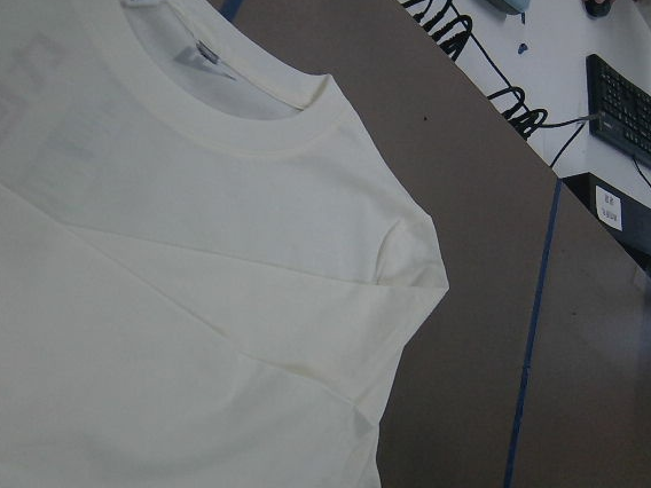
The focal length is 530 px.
1. What distance is the point at (x=210, y=438) from the camera at? Answer in inches.
approx. 11.8 in
2. I need to know which is nearer the camera, the point at (x=162, y=167) or the point at (x=460, y=272).
the point at (x=162, y=167)
3. what depth is the point at (x=240, y=486) at
Answer in inches.
approx. 12.1 in
4. the depth at the point at (x=96, y=316)? Answer in inches.
approx. 10.7 in
